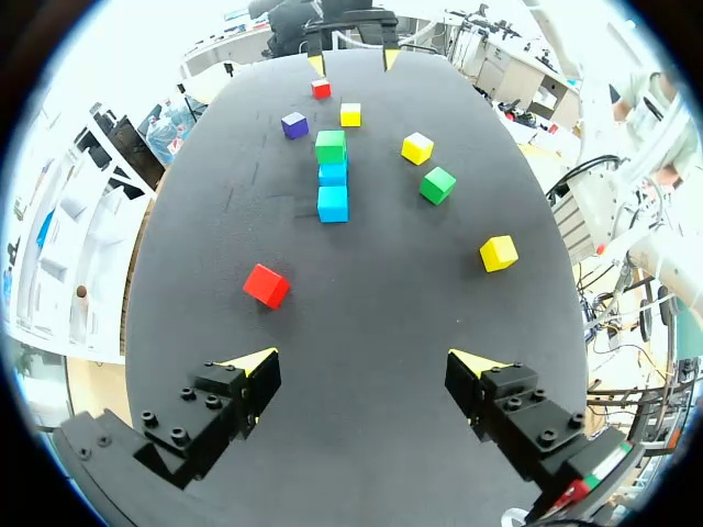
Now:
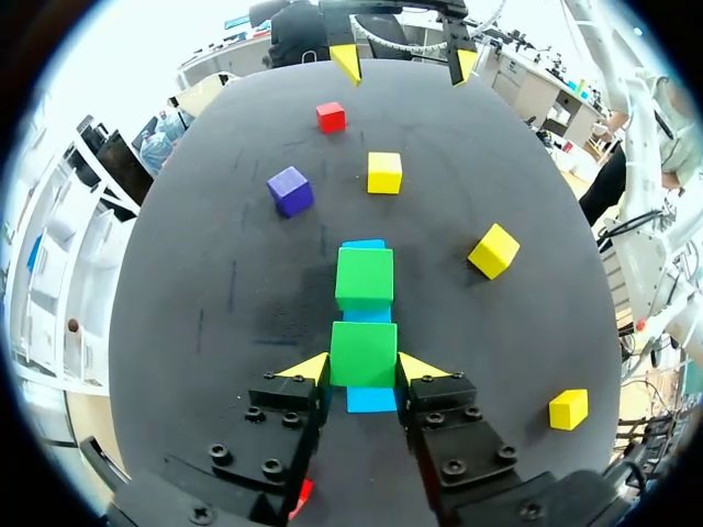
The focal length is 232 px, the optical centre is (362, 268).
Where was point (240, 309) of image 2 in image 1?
[258, 183]
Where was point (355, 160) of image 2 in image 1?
[336, 111]
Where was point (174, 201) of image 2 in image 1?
[208, 141]
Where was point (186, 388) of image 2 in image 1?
[210, 237]
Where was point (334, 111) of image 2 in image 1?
[322, 84]
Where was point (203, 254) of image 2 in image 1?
[235, 162]
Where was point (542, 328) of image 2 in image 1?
[463, 198]
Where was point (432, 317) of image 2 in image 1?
[375, 180]
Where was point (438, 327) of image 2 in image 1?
[379, 185]
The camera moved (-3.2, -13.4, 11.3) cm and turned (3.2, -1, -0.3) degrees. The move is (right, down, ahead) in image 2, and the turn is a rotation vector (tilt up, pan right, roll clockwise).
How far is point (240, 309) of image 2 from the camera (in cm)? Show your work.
Same point in image 1: (258, 183)
Lens distortion: too large to triangulate
Depth ≈ 17.4 cm
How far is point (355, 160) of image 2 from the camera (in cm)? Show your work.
Same point in image 1: (336, 111)
Lens distortion: too large to triangulate
Depth ≈ 24.0 cm
